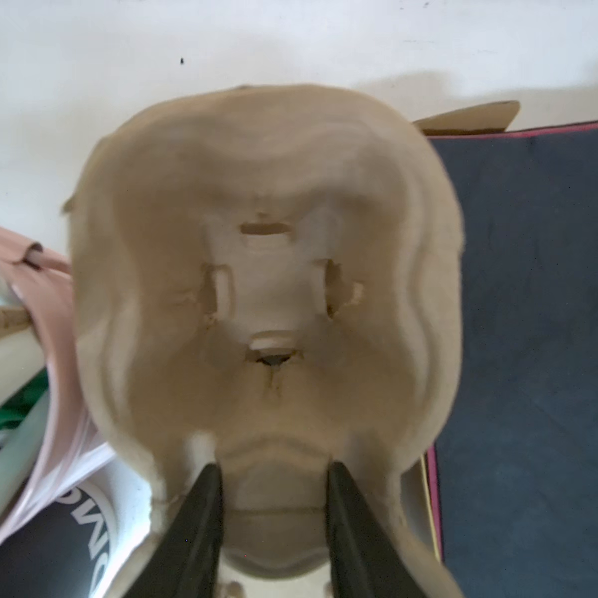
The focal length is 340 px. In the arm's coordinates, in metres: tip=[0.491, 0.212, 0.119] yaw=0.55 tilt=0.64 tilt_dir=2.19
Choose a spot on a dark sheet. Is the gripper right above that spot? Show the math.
Dark sheet: at (590, 441)
Spot straight below the gripper: (269, 486)
Offset right in the image ≈ 0.131 m
Offset up in the image ≈ 0.003 m
Image right, in the arm's axes = (cos(yaw), sin(yaw)) = (cos(0.55), sin(0.55)) = (0.853, 0.523)
Image up, in the arm's axes = (-sin(yaw), cos(yaw)) = (-0.523, 0.853)
Move = offset right × image right + offset up × image up = 0.131 × (0.853, 0.523) + 0.003 × (-0.523, 0.853) = (0.110, 0.071) m
Target = tip + move = (0.491, 0.212) + (0.110, 0.071) = (0.601, 0.283) m
Length of the move = √(0.110² + 0.071²) = 0.131 m
Lined up (within 0.02 m)? 0.131 ≥ 0.02, so no
